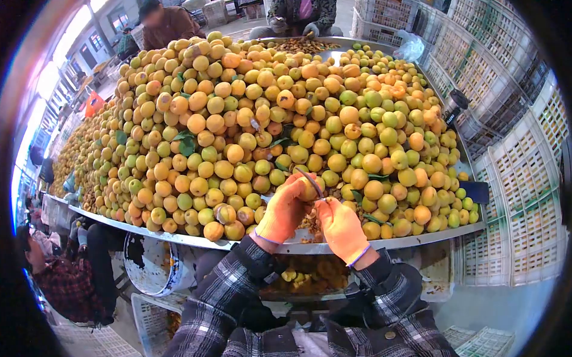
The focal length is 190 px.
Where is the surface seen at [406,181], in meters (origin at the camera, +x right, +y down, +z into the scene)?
(0.304, 0.005, 0.394)

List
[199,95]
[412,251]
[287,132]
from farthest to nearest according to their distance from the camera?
1. [412,251]
2. [287,132]
3. [199,95]

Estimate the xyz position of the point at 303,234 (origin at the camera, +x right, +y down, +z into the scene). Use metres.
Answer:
(0.043, 0.143, 0.459)

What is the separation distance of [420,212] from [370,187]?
163mm

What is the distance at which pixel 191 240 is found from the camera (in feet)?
1.397

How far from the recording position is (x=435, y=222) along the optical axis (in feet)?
1.292

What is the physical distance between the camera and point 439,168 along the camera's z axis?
428 millimetres

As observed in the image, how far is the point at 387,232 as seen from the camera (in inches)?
15.79

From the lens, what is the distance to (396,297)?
0.808ft

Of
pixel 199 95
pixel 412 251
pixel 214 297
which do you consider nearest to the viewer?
pixel 214 297

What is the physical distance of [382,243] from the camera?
0.387 m

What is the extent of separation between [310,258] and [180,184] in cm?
45.8

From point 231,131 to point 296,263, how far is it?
47.4cm

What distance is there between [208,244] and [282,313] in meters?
0.516

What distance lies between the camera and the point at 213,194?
43.5cm

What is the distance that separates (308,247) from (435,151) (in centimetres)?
49.1

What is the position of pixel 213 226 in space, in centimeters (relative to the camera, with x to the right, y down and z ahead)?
(-16.8, 11.1, 39.7)

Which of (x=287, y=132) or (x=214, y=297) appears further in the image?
(x=287, y=132)

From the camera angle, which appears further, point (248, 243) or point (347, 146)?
point (347, 146)

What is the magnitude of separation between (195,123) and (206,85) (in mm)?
116

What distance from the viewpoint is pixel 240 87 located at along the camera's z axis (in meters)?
0.438

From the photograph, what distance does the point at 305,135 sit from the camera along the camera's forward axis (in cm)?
47.8

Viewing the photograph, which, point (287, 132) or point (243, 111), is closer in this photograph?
point (243, 111)
